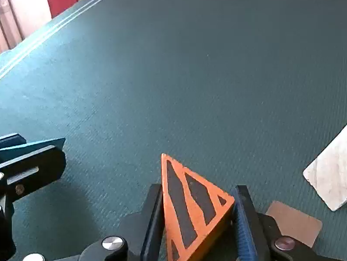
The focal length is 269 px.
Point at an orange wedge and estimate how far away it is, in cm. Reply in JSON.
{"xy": [191, 219], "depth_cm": 9.9}
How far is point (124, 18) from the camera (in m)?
0.295
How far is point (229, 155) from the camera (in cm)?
15.4
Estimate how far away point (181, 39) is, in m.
0.247
